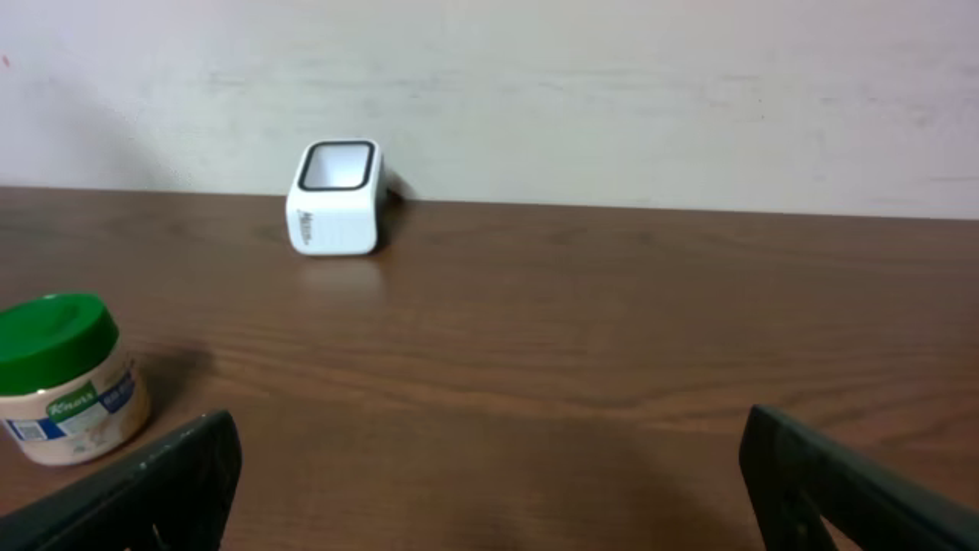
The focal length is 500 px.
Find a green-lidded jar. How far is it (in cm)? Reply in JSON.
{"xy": [72, 391], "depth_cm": 27.0}
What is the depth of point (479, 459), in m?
0.29
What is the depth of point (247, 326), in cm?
40.8
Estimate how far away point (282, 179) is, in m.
0.64
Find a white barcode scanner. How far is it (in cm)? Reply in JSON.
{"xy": [338, 192], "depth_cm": 48.1}
